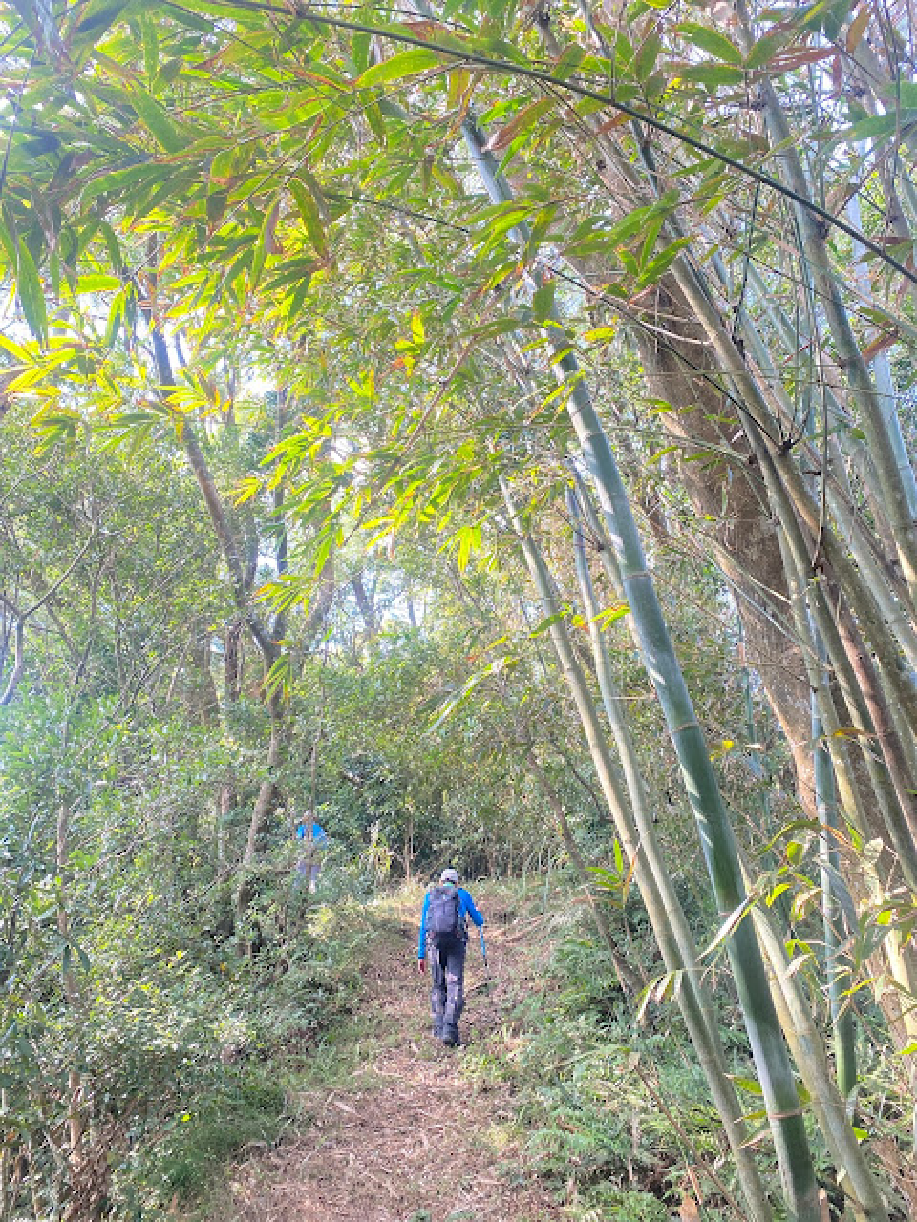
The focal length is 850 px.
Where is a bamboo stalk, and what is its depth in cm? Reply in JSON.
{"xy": [692, 751], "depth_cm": 271.2}
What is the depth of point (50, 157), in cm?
256.7
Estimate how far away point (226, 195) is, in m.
2.591
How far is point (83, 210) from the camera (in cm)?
264.3
